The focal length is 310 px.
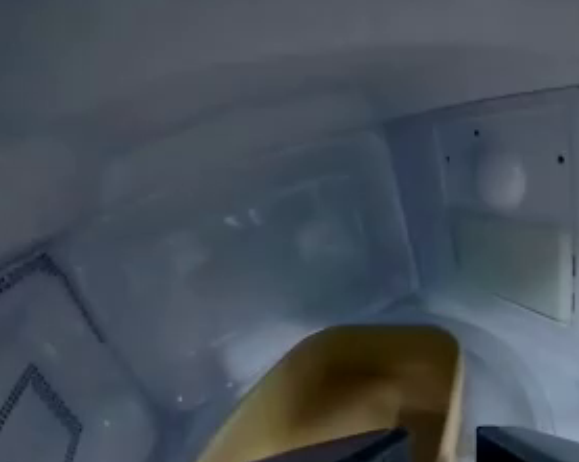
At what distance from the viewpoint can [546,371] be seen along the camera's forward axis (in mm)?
145

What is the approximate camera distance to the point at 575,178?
11.0cm

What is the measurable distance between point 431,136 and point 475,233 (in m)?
0.08

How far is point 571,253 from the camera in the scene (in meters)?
0.12

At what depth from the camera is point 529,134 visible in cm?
13.0

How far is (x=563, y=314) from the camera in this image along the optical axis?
0.446 feet

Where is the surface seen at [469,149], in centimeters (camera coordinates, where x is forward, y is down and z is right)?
(17.9, -5.7, 11.0)

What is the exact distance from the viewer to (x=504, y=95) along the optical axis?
137 millimetres

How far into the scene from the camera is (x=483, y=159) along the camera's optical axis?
16.9cm

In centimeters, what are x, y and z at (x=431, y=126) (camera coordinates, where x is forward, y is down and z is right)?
(20.9, -7.9, 9.6)

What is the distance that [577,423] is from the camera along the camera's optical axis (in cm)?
10.5

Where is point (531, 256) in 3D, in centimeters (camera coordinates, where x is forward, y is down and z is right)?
(15.1, 1.2, 14.3)

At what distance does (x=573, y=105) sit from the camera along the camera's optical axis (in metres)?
0.10
